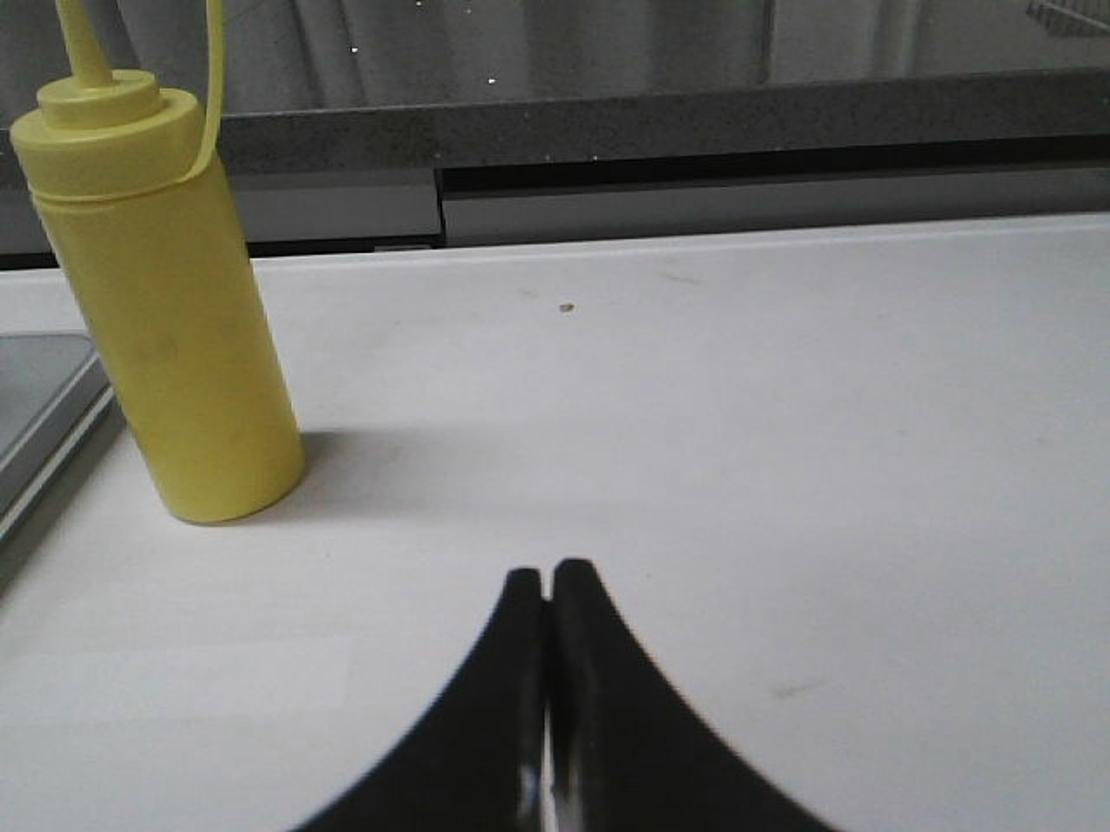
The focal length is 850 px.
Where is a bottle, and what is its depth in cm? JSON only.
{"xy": [165, 312], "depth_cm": 29.7}
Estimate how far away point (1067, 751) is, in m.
0.25
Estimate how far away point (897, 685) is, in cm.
27.6
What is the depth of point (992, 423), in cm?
38.5
